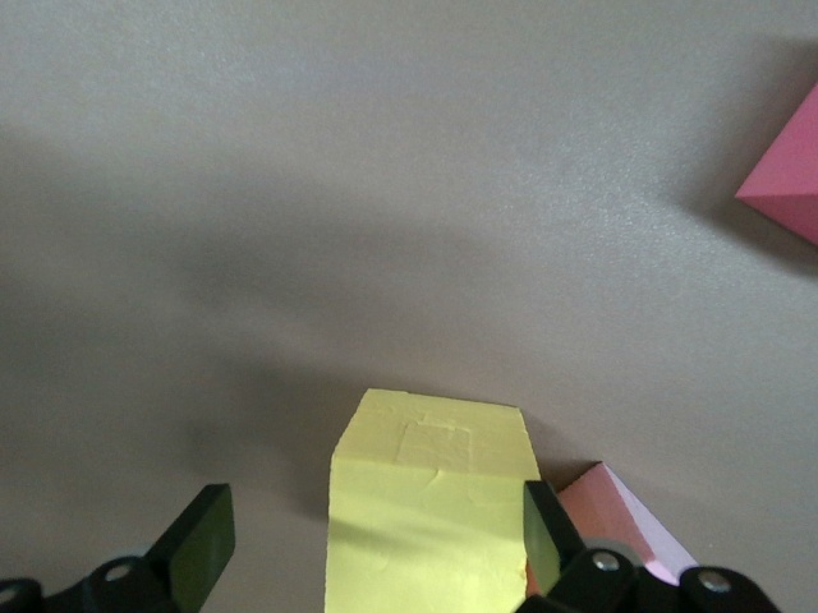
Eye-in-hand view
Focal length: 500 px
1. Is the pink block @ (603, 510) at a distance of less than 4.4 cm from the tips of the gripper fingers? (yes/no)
no
